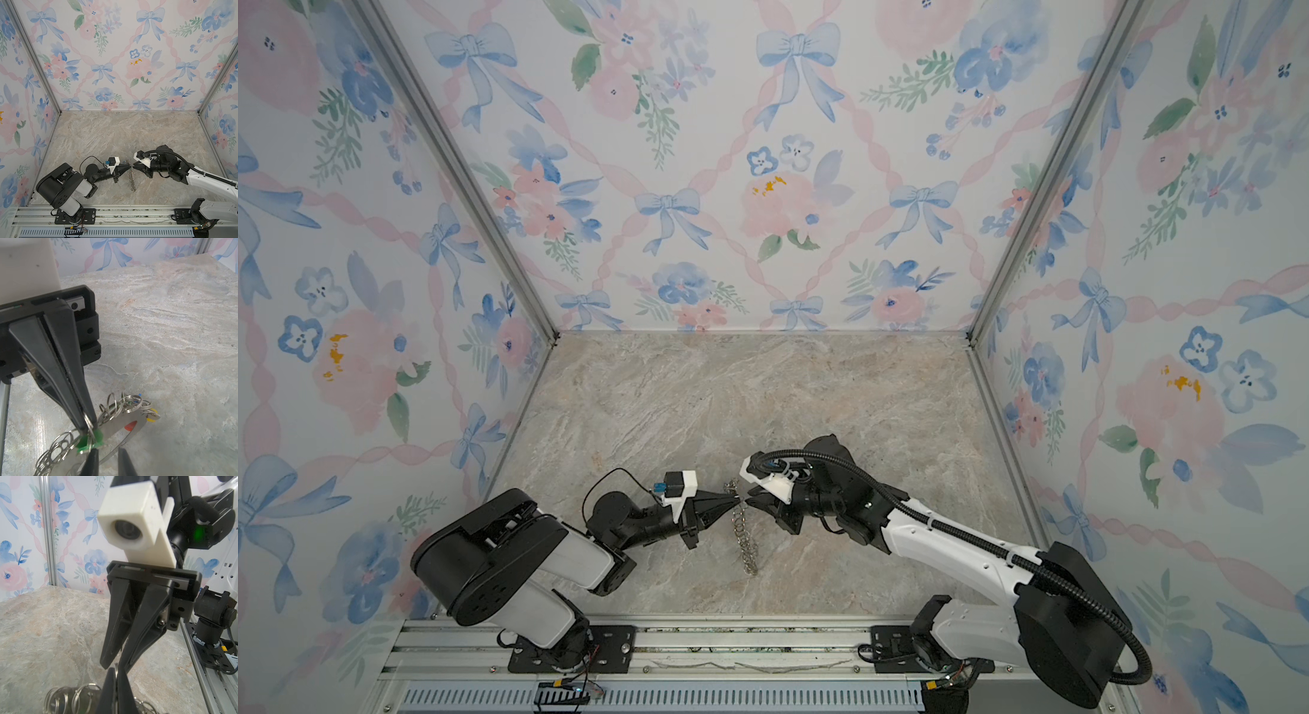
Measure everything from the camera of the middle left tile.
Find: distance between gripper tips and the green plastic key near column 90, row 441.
1.3 cm
